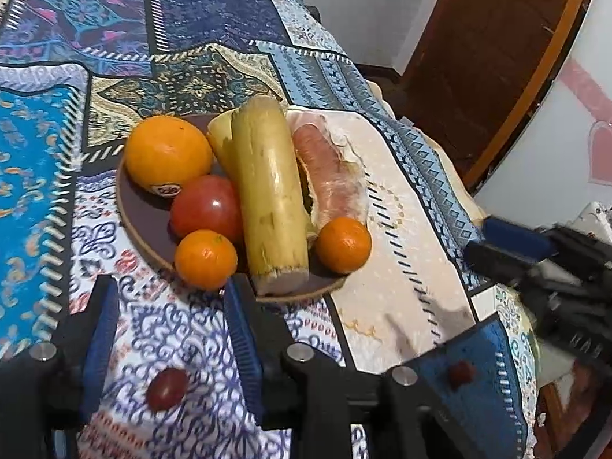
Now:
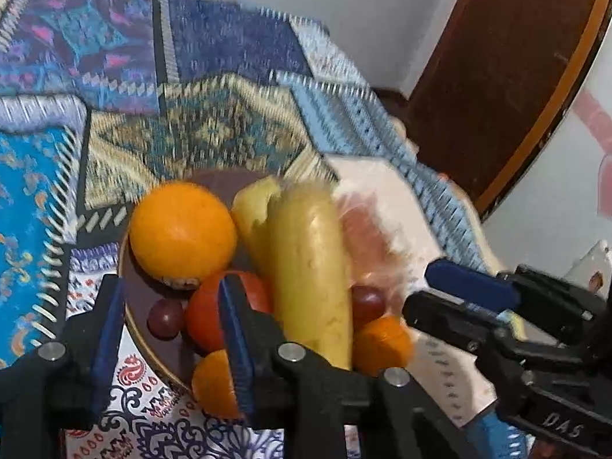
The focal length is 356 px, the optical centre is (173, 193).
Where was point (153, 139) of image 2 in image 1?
[146, 95]
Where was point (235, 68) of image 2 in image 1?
[217, 39]
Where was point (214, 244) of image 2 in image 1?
[192, 158]
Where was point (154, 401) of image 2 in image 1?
[146, 287]
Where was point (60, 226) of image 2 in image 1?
[68, 160]
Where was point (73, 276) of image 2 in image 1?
[79, 193]
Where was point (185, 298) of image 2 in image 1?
[170, 203]
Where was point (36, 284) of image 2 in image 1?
[48, 201]
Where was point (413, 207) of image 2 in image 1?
[383, 149]
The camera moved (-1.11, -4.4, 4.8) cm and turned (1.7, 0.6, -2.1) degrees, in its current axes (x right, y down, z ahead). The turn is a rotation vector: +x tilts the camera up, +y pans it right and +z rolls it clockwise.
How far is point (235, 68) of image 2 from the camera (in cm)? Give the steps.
Match in image 1: (217, 39)
Lens distortion: too large to triangulate
Depth by eye ≈ 39.3 cm
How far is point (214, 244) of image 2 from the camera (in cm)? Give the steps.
Match in image 1: (192, 158)
Lens distortion: small
Corrected for the turn = (192, 158) rotated by (-1.7, -0.6, 2.1) degrees = (189, 169)
Disparity in y = 169 - 244 = -75 px
Pixels from centre = 169 - 193 = -24 px
Depth = (focal length × move down - pixels from centre × move ahead) / disparity = (356 × (-4.4) - (-24) × 4.8) / (-75) = (-1566.4 - (-115.2)) / (-75) = -1451.2 / (-75) = 19.3 cm
